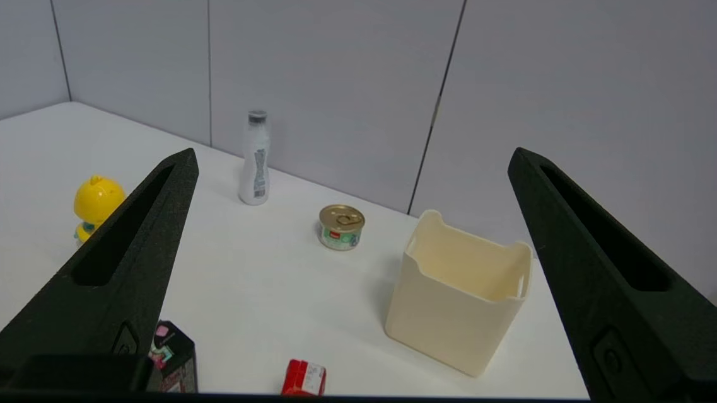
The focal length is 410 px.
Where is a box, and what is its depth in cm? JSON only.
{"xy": [458, 292], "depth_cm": 39.0}
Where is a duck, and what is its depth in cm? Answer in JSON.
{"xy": [96, 201], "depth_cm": 43.9}
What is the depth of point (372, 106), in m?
0.62
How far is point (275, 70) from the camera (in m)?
0.67
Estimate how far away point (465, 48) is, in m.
0.52
